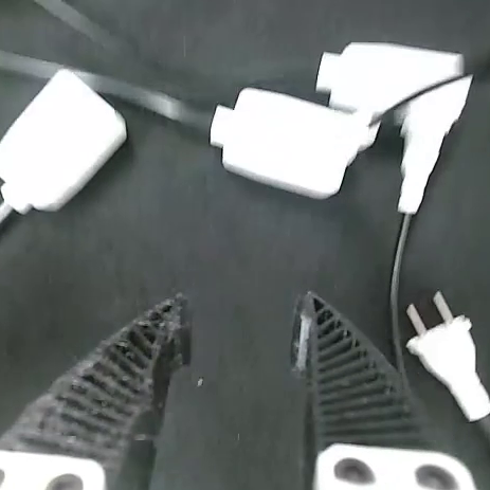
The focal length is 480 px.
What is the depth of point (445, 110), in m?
0.188
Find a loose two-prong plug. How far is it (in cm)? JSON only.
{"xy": [449, 355], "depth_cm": 19.9}
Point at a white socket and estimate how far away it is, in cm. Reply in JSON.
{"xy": [58, 138], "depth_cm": 19.0}
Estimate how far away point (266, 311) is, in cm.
20.8
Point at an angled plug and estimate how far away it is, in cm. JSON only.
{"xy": [386, 74], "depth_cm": 18.5}
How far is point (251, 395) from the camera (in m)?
0.207
